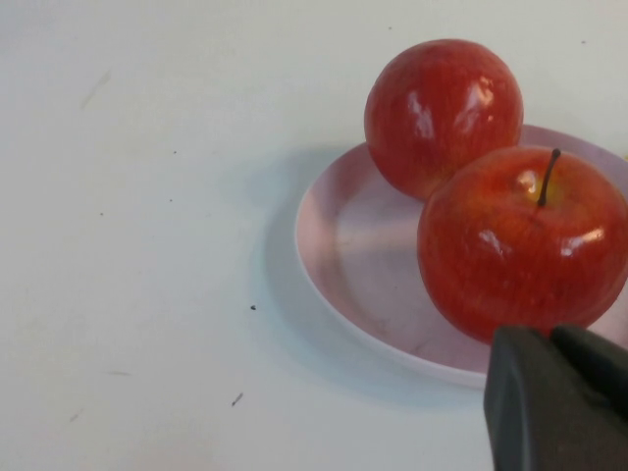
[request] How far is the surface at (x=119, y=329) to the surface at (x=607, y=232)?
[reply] The distance from the surface at (x=119, y=329) to the surface at (x=607, y=232) is 21.5 cm.
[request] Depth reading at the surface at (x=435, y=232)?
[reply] The distance between the lens and the surface at (x=435, y=232) is 22.6 cm.
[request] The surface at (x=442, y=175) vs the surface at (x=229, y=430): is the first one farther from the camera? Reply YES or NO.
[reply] YES
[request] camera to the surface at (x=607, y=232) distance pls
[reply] The image puts the surface at (x=607, y=232) at a depth of 20.7 cm.
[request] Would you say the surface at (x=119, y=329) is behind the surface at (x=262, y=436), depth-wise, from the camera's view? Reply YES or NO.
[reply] YES
